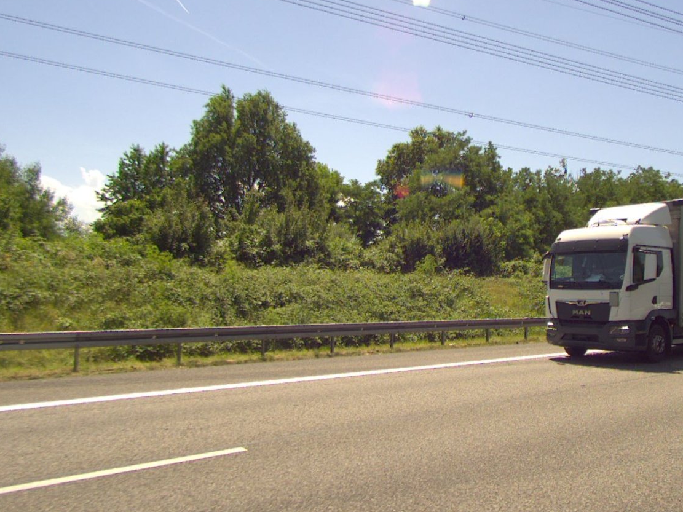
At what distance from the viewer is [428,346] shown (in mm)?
16613

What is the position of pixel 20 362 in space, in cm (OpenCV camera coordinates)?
(-655, 214, 1320)

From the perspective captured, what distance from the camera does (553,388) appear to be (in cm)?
922

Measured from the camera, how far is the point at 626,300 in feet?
41.7

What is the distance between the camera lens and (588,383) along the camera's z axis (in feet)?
32.1

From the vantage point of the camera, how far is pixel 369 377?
1075 cm

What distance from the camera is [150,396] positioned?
29.2ft

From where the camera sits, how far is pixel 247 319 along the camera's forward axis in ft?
56.2

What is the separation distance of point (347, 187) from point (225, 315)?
4077 cm

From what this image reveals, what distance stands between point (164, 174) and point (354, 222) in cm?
1689

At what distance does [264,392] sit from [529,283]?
22.1m

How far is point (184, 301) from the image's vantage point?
16.9 meters

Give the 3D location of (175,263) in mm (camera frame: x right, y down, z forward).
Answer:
(-5731, 270, 22080)

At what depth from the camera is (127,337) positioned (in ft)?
41.4

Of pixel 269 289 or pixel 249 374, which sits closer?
pixel 249 374

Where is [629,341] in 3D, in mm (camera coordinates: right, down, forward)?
(6272, 1778, 12668)

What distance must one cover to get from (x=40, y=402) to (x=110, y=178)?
143 ft

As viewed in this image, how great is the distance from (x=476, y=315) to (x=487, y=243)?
10981 mm

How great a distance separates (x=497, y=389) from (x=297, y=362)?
5102 mm

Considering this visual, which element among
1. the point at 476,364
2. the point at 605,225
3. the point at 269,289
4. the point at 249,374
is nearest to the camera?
the point at 249,374

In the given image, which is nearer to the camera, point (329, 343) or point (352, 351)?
point (352, 351)

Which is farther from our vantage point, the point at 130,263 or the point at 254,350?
the point at 130,263

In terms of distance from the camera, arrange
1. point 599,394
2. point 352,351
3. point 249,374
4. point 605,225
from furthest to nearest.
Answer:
1. point 352,351
2. point 605,225
3. point 249,374
4. point 599,394
